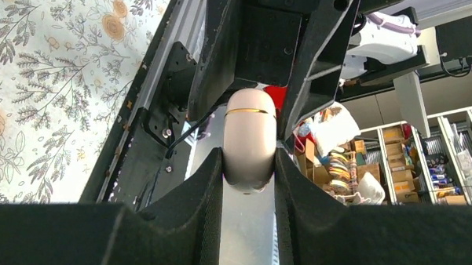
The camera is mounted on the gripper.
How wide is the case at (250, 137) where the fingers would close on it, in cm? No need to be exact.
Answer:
About 2 centimeters.
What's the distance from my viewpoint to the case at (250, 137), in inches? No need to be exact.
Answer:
5 inches from the camera.
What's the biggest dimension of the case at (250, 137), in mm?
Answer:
I'd put the case at (250, 137) at 43 millimeters.
